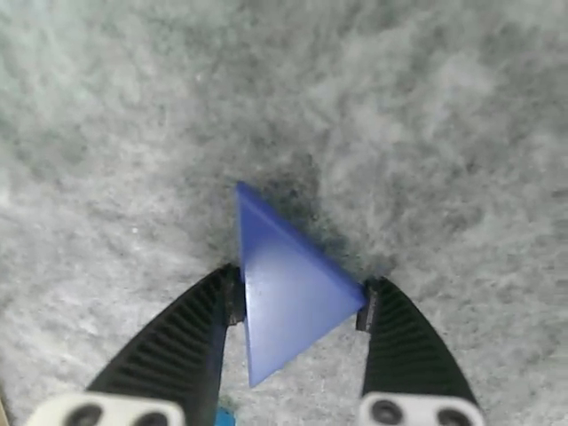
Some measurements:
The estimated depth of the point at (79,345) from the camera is 0.13 m.
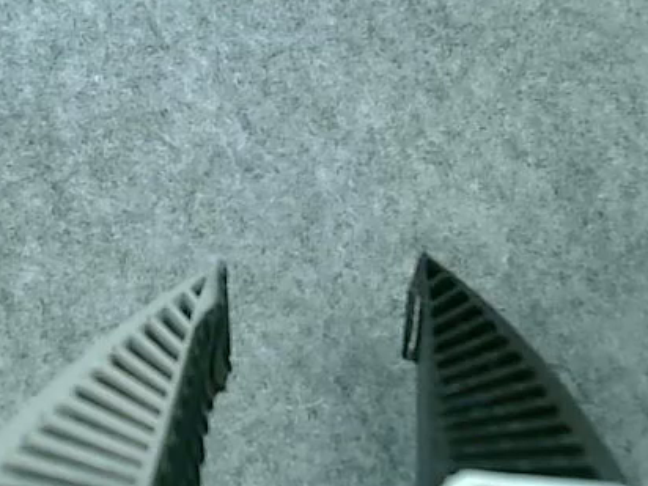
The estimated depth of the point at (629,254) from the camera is 0.23 m.
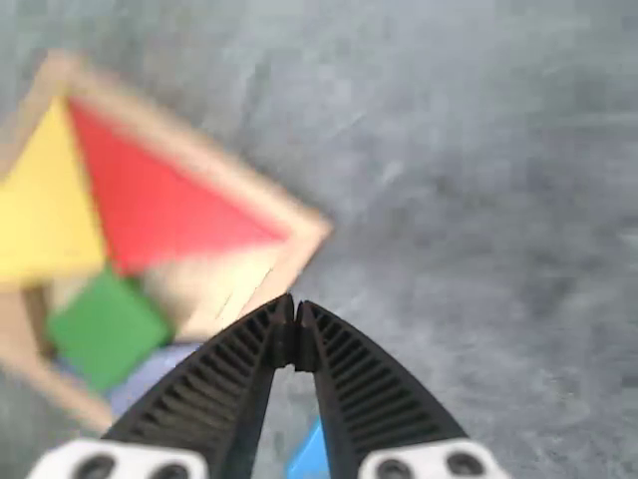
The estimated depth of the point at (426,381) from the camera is 0.18 m.
